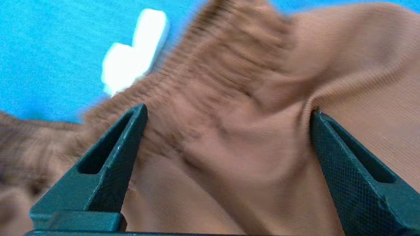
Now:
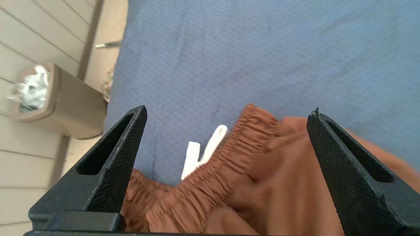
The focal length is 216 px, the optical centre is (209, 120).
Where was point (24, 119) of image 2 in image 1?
out of view
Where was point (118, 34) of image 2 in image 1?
out of view
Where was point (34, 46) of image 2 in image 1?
out of view
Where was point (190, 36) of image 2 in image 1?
out of view
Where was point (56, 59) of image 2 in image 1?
out of view
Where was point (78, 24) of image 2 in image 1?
out of view
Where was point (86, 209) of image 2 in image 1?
on the gripper
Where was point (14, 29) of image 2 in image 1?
out of view
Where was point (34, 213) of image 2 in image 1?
on the gripper
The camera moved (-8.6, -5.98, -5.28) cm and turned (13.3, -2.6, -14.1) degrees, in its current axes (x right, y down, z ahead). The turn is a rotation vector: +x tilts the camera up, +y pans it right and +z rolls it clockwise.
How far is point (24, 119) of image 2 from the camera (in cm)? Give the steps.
In image 1: out of view, so can't triangulate
Depth by eye ≈ 82.8 cm
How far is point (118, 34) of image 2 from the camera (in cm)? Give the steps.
In image 1: out of view, so can't triangulate
Depth by eye ≈ 129.9 cm
